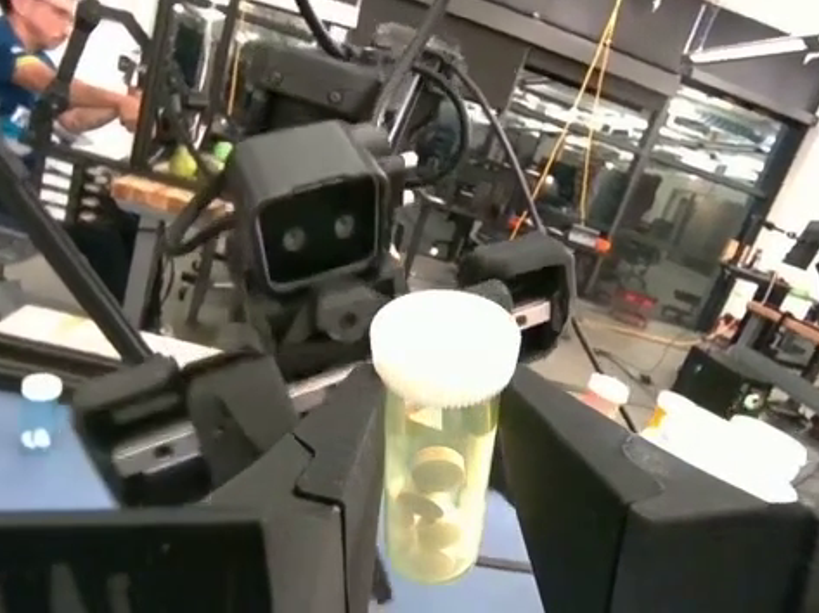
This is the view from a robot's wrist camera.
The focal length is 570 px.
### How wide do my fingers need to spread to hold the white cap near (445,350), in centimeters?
Just about 2.6 cm.

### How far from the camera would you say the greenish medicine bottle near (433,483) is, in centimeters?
10.6 cm or so.

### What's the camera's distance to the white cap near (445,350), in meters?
Roughly 0.096 m from the viewpoint.

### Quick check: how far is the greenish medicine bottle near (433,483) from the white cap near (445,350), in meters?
Somewhere around 0.028 m.

